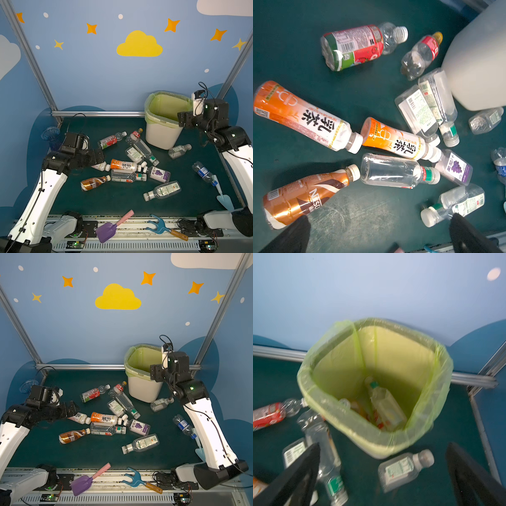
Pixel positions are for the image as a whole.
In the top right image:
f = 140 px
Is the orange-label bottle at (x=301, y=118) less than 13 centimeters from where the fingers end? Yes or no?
No

